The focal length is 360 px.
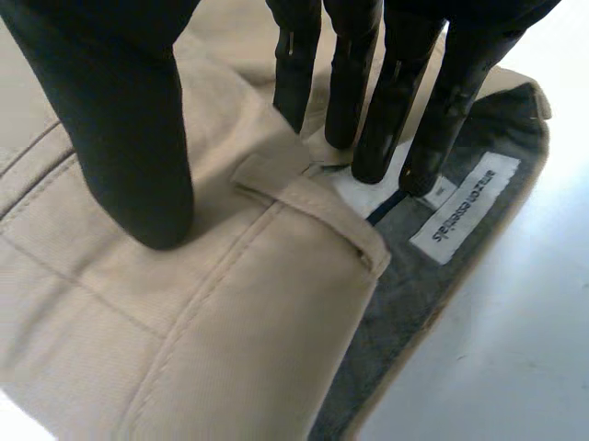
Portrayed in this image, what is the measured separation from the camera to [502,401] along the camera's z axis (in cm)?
11.8

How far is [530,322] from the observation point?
13.2 centimetres

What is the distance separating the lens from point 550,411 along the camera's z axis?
0.115 meters

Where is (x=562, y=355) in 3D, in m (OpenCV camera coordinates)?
(0.094, 0.048, 0.125)

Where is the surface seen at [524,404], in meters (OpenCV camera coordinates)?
(0.076, 0.061, 0.117)

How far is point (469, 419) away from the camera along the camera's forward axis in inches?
4.57

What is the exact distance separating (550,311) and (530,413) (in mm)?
39

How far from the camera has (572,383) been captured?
119 mm

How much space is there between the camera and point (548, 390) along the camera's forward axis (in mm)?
118

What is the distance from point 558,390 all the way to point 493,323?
1.04 inches

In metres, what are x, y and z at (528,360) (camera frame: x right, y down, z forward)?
(0.082, 0.050, 0.124)

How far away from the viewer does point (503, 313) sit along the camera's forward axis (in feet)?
0.442

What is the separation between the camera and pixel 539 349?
12.6 cm

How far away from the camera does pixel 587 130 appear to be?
0.641ft
